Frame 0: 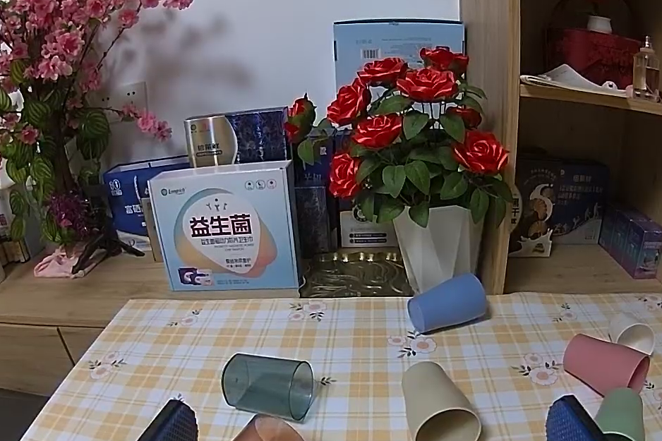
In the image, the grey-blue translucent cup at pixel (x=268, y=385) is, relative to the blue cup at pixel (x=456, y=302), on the left.
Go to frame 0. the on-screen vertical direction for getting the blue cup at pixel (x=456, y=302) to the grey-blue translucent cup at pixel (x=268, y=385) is down
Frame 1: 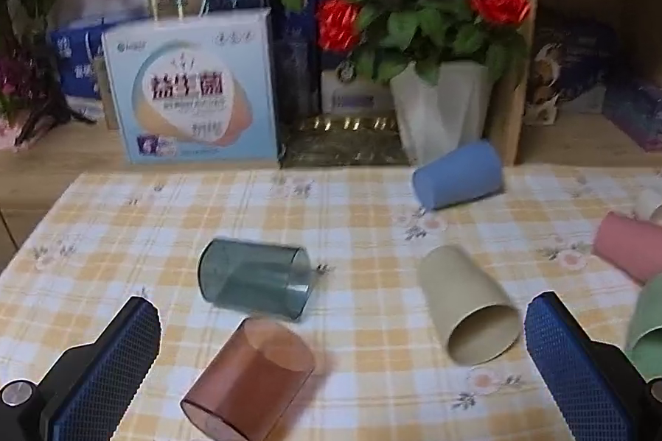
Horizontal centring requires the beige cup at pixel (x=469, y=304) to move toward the left.
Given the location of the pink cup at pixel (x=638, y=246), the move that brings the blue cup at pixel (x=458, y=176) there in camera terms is 18.0 centimeters right, 7.6 centimeters down and 13.9 centimeters back.
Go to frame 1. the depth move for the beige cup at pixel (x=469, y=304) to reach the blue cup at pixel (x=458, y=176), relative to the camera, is farther
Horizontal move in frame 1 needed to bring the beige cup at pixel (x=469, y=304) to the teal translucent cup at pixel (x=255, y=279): left.
